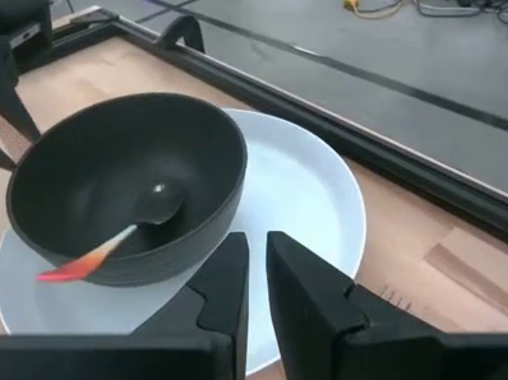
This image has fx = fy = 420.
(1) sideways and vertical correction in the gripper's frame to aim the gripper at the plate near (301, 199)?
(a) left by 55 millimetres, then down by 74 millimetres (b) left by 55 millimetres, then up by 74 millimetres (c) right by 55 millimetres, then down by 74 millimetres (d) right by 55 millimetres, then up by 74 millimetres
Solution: (c)
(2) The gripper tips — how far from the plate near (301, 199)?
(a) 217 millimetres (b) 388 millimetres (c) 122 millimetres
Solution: (a)
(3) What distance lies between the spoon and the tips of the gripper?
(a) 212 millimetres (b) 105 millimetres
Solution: (a)
